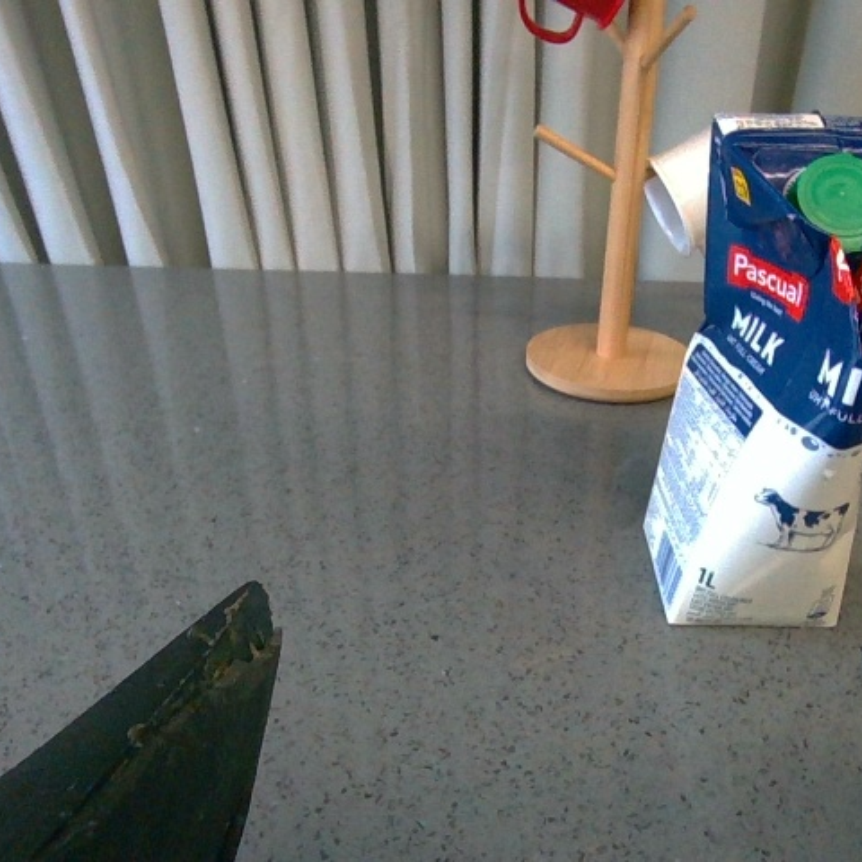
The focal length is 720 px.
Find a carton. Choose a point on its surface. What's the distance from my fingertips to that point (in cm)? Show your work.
Where the fingertips would meet: at (558, 593), depth ≈ 10.2 cm
Carton: at (753, 510), depth ≈ 26.4 cm
Ahead = object depth - fingertip depth = 26.4 - 10.2 = 16.2 cm
Right of the fingertips ≈ 8.6 cm
Down from the fingertips ≈ 0.4 cm
Total distance = √(ahead² + right² + down²) = √(16.2² + 8.6² + 0.4²) = 18.3 cm
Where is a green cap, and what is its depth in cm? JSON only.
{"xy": [841, 193], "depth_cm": 23.1}
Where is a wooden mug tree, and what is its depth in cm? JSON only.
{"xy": [609, 360], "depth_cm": 52.6}
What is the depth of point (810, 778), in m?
0.243
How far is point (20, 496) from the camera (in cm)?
37.5
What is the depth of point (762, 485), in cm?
25.9
